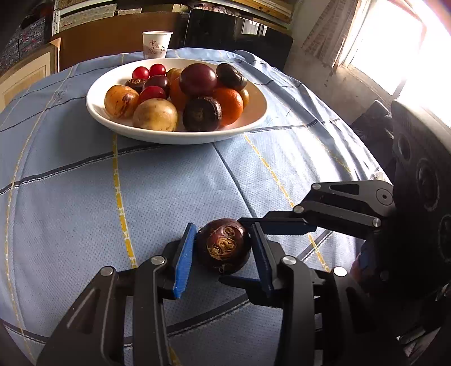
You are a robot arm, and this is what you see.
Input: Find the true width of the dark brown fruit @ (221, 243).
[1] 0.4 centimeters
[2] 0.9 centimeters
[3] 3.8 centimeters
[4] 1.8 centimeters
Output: 3
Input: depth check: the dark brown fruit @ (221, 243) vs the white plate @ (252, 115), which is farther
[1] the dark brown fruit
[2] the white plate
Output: 2
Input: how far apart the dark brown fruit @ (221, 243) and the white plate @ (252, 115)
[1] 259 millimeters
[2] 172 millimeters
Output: 2
